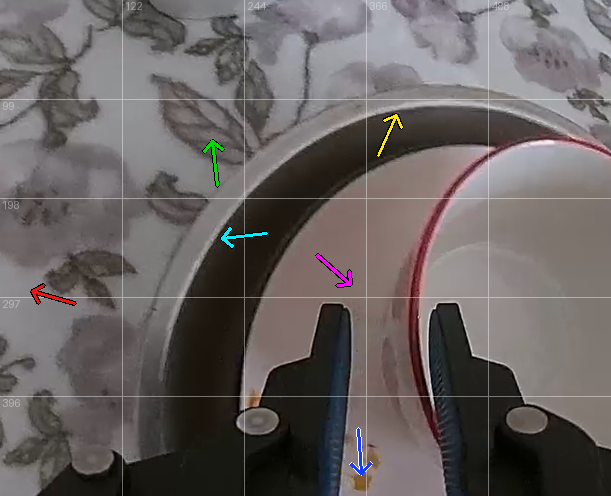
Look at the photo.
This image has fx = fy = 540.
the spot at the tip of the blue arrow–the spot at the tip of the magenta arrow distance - 65 mm
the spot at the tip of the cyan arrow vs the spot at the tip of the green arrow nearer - the spot at the tip of the cyan arrow
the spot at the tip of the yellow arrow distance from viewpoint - 178 mm
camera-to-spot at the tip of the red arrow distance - 196 mm
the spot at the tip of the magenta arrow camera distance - 168 mm
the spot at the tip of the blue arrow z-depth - 168 mm
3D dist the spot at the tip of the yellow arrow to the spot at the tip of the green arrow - 89 mm
